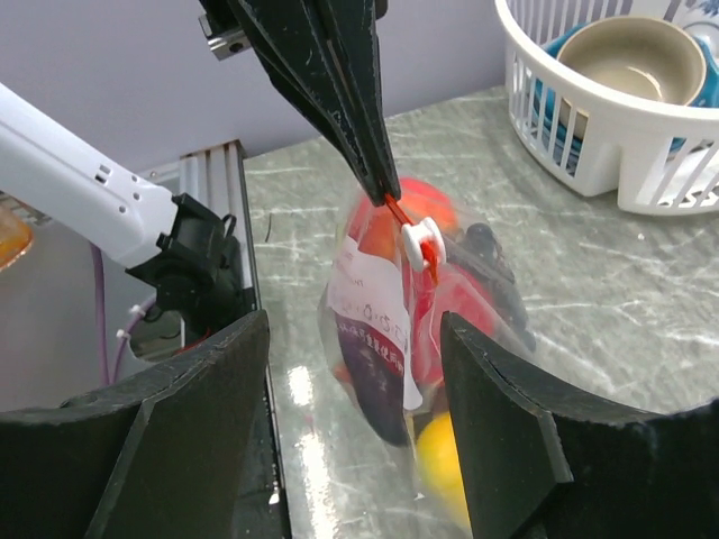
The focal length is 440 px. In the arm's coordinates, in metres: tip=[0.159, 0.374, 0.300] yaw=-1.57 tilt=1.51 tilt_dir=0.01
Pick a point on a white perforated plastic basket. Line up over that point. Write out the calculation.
White perforated plastic basket: pixel (625, 154)
Going straight down, the gripper lands at: (415, 485)
Error right in the image ≈ 0.231 m
Error up in the image ≈ 0.276 m
Image right, in the arm's axes = (cos(yaw), sin(yaw)) = (cos(-1.57), sin(-1.57)) = (0.001, -1.000)
Image up, in the arm's axes = (-sin(yaw), cos(yaw)) = (1.000, 0.001)
Move = error right × image right + error up × image up = 0.231 × (0.001, -1.000) + 0.276 × (1.000, 0.001) = (0.276, -0.231) m
New position = tip + move = (0.159, 0.374) + (0.276, -0.231) = (0.435, 0.143) m
Distance to move = √(0.276² + (-0.231)²) = 0.360 m
Lined up before moving (within 0.02 m)? 0.360 ≥ 0.02, so no
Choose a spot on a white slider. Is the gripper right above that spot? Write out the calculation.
White slider: pixel (425, 229)
Going straight down, the gripper lands at: (415, 485)
Error right in the image ≈ 0.027 m
Error up in the image ≈ 0.019 m
Image right, in the arm's axes = (cos(yaw), sin(yaw)) = (cos(-1.57), sin(-1.57)) = (0.001, -1.000)
Image up, in the arm's axes = (-sin(yaw), cos(yaw)) = (1.000, 0.001)
Move = error right × image right + error up × image up = 0.027 × (0.001, -1.000) + 0.019 × (1.000, 0.001) = (0.019, -0.027) m
New position = tip + move = (0.159, 0.374) + (0.019, -0.027) = (0.178, 0.347) m
Distance to move = √(0.019² + (-0.027)²) = 0.033 m
Lined up (within 0.02 m)? 0.033 ≥ 0.02, so no
